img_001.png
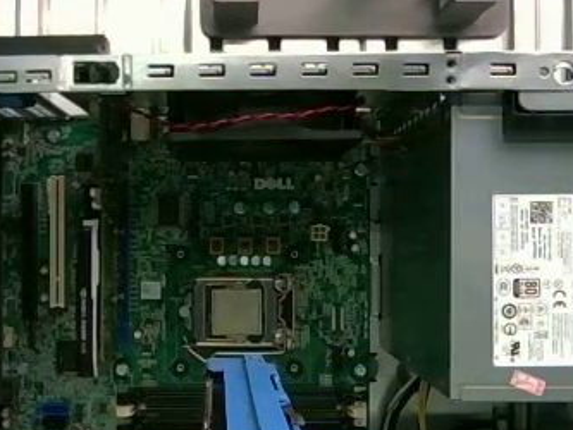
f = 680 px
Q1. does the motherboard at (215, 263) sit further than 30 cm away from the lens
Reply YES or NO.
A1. YES

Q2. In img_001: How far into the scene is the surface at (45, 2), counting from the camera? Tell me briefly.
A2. About 45.6 cm from the camera.

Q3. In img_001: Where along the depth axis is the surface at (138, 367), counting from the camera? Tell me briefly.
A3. Approximately 43.7 cm.

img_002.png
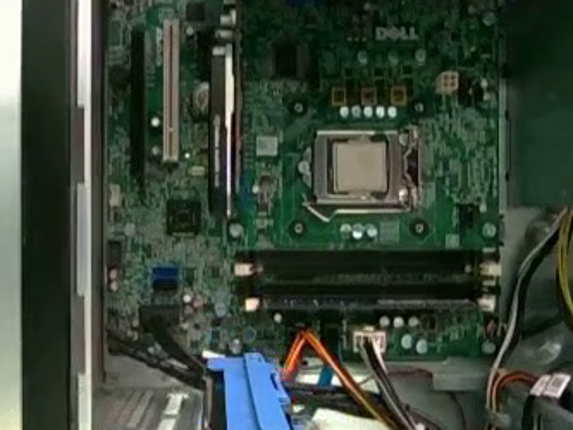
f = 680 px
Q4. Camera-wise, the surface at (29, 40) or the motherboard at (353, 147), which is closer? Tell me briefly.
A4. I'd say the surface at (29, 40).

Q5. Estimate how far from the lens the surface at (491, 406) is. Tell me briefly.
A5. Somewhere near 41.2 cm.

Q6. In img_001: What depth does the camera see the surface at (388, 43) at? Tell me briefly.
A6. 47.5 cm from the camera.

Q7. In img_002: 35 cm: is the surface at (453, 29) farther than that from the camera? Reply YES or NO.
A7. YES

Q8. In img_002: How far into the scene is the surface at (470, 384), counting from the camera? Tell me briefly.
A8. It's 43.4 cm away.

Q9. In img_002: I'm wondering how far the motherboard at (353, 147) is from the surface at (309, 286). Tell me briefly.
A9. 8.9 cm or so.

